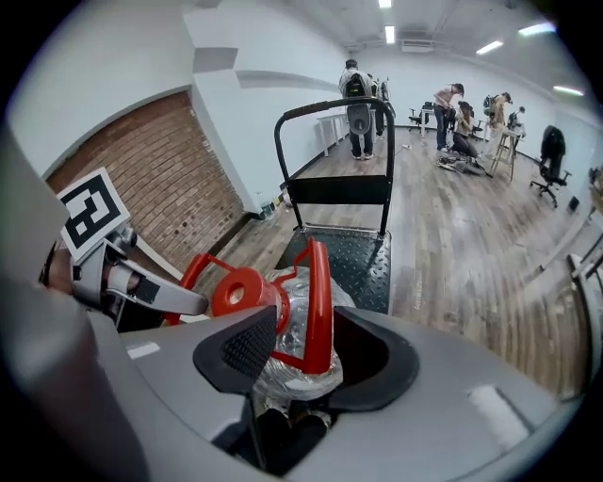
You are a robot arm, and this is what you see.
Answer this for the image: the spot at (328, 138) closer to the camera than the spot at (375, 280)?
no
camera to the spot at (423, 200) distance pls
It's 105.6cm away.
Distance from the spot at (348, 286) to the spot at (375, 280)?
~12.7cm
